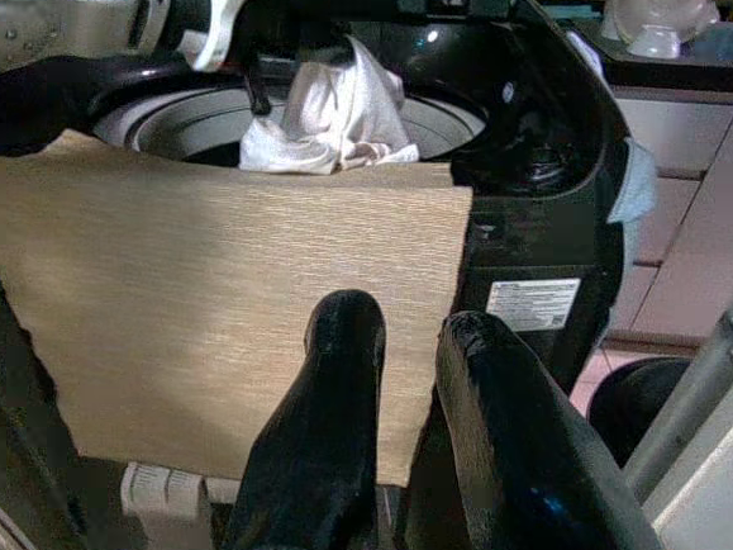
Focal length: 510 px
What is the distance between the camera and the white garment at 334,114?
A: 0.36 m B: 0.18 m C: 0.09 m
A
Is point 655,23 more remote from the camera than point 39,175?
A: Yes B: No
A
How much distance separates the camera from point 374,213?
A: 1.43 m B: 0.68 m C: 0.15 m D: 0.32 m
D
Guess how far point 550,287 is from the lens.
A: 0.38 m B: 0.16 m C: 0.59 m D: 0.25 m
A
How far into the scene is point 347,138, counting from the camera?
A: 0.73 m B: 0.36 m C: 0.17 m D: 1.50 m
B
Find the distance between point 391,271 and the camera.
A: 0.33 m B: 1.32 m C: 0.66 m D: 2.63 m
A
